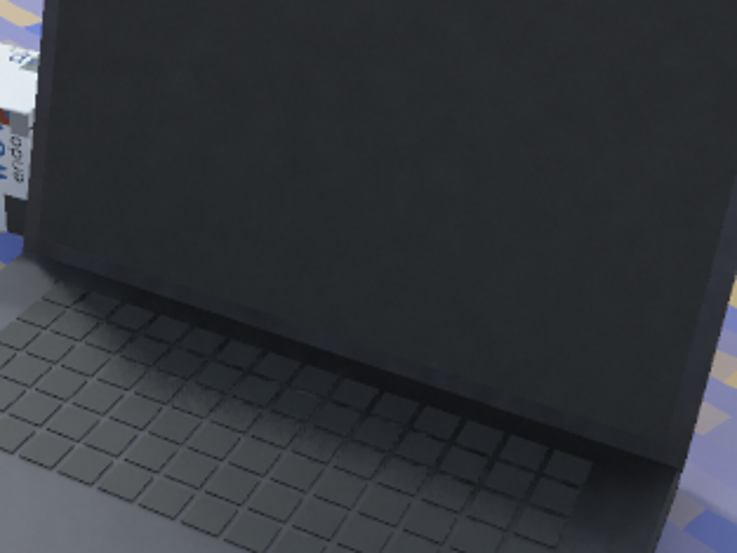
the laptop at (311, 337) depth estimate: 61 centimeters.
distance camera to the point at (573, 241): 55 centimeters.
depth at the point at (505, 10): 54 centimeters.
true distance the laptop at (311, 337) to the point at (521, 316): 10 centimeters.
